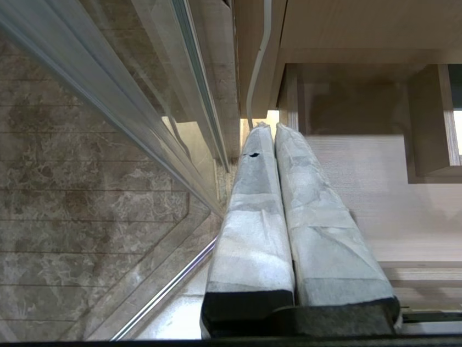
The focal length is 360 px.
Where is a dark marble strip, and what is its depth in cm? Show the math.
Pixel: (32, 175)
Opposite edges: (48, 161), (48, 189)
Size in the image = 189 - 161 = 28 px
Actual size ≈ 6.5 cm
Distance from the camera = focal length × actual size / size in the image = 360 × 6.5 / 28 = 83.6 cm
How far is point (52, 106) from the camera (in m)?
0.871
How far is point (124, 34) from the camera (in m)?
0.913
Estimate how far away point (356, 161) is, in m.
0.644
